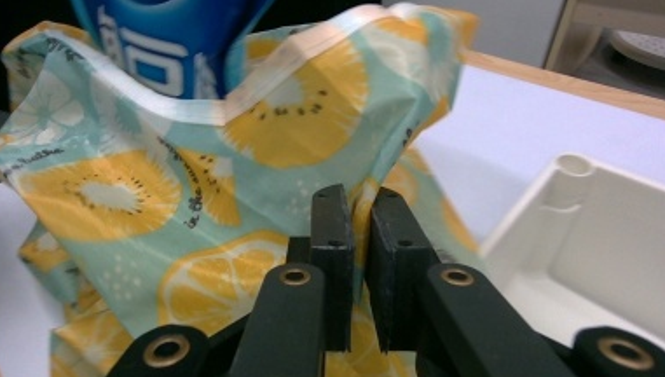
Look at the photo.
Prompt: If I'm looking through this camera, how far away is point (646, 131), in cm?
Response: 33.7 cm

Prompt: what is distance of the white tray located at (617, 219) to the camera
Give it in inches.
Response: 7.8 in

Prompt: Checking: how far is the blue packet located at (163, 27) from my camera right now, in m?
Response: 0.142 m

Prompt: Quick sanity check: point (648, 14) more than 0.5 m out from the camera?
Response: yes

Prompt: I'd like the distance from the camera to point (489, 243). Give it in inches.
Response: 6.4 in

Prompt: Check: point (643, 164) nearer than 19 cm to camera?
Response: no

